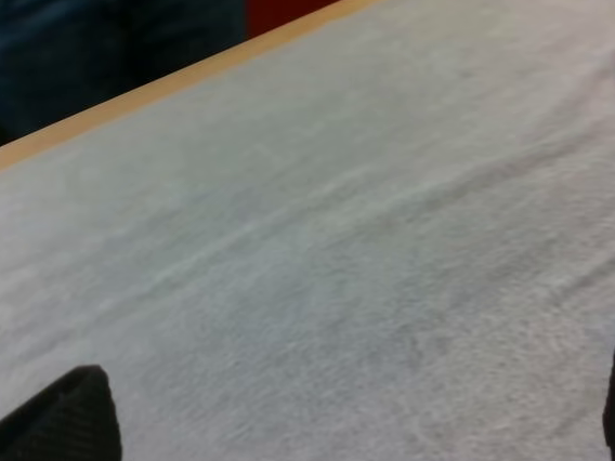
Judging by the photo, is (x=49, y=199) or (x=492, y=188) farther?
(x=49, y=199)

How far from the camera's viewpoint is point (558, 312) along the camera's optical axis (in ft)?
1.407

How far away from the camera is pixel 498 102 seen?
0.600 m

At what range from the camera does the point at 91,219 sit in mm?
578

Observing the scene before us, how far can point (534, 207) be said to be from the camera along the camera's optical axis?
499mm

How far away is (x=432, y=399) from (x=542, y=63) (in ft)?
1.246

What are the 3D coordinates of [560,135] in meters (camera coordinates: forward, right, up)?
(0.551, 0.211, 0.079)

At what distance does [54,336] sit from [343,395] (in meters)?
0.223

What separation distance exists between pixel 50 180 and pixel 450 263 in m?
0.385

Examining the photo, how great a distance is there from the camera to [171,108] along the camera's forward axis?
68.6cm

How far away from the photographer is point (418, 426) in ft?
1.277

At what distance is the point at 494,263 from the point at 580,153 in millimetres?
139

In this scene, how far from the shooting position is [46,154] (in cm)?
66.1

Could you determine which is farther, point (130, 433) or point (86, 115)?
point (86, 115)

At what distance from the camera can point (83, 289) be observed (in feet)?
1.700

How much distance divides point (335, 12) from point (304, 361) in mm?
482

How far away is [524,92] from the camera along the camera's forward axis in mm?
603

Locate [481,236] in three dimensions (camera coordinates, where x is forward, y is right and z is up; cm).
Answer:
(48.7, 12.9, -0.4)

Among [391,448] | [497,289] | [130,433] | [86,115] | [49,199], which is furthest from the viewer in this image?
[86,115]

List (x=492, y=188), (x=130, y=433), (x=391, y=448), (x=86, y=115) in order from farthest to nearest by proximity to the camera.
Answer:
(x=86, y=115) > (x=492, y=188) > (x=130, y=433) > (x=391, y=448)

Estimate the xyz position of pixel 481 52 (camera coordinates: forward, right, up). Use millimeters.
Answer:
(662, 173, 178)

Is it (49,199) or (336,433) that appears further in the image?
(49,199)

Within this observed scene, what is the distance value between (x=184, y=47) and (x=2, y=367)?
0.451 m
